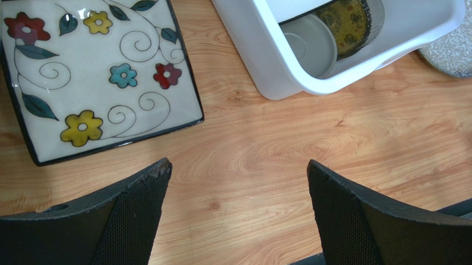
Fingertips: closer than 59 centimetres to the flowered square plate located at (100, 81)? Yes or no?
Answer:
Yes.
